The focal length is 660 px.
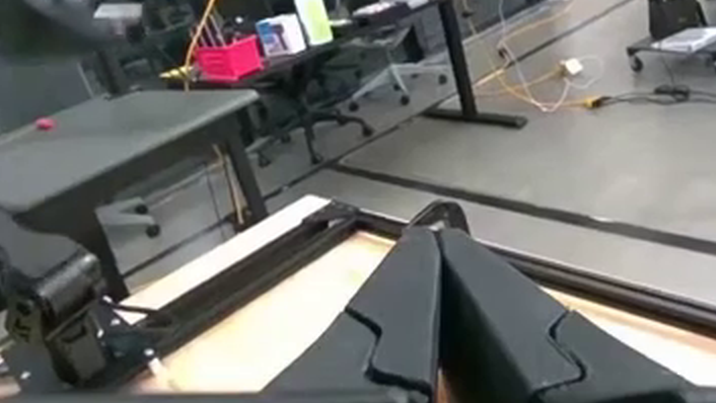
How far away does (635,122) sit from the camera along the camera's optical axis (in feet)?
10.795

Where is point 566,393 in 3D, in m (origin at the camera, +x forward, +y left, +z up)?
(0.057, -0.018, -0.016)

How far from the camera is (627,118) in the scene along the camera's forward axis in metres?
3.341

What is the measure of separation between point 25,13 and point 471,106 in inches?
145.15

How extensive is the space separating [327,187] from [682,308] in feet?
10.353

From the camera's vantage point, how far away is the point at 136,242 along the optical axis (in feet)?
10.868

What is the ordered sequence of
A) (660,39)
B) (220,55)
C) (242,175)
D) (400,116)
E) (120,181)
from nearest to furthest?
1. (120,181)
2. (220,55)
3. (242,175)
4. (660,39)
5. (400,116)

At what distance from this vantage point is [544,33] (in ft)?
16.564

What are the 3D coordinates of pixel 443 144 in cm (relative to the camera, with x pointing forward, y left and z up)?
(377.5, -49.9, 33.5)

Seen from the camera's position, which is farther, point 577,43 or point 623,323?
point 577,43

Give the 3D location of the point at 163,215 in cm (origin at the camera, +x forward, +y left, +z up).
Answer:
(354.8, 104.0, -6.9)

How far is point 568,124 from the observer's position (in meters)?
3.518

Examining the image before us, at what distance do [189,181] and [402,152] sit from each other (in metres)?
1.280

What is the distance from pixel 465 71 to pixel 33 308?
140.79 inches

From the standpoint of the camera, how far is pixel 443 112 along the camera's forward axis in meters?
4.263

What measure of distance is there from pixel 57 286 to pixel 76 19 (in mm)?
310

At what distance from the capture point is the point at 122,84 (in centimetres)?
167.6

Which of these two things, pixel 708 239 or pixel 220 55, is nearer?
pixel 708 239

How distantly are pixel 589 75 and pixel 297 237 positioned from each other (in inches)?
141.67

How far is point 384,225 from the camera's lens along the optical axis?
887 mm

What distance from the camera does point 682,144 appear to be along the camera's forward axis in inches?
114.66

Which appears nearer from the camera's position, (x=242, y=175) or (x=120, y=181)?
(x=120, y=181)

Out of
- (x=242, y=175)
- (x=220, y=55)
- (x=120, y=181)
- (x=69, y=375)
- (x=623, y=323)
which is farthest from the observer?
(x=242, y=175)
